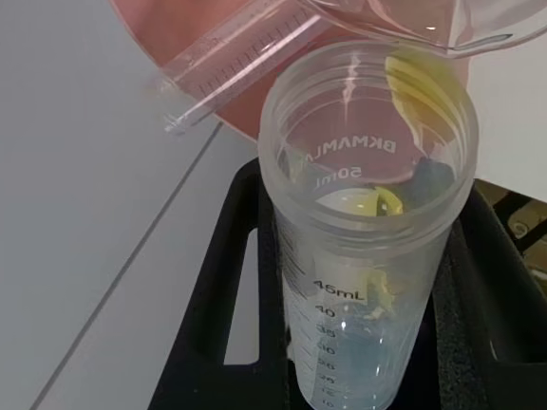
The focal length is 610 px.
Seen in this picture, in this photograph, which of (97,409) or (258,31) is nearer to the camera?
(258,31)

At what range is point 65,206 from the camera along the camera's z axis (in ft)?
1.193

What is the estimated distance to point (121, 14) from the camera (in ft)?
0.851

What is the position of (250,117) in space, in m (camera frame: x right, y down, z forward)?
(-0.011, -0.043, 0.301)

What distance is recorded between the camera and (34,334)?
1.248ft

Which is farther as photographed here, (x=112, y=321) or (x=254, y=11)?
(x=112, y=321)

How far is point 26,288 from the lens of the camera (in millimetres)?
361

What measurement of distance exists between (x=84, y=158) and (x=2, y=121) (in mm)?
62

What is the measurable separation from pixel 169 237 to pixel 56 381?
12.4 centimetres

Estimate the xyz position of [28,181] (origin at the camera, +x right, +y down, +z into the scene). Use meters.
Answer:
(-0.131, -0.013, 0.335)

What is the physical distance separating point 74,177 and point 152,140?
6.4cm

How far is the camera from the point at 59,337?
0.400 m

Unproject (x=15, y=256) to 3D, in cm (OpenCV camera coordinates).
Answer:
(-14.3, 2.9, 34.7)

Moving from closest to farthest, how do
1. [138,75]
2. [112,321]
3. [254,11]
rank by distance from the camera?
1. [254,11]
2. [138,75]
3. [112,321]

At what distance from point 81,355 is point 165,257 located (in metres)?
0.091

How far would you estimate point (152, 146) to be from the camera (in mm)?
410

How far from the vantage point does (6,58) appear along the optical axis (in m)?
0.297

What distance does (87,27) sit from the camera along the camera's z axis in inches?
12.99

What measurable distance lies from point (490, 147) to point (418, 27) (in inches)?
7.27

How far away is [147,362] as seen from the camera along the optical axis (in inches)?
19.60

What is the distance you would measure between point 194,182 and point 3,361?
177mm

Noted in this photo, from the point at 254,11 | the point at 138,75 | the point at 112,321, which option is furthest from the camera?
the point at 112,321
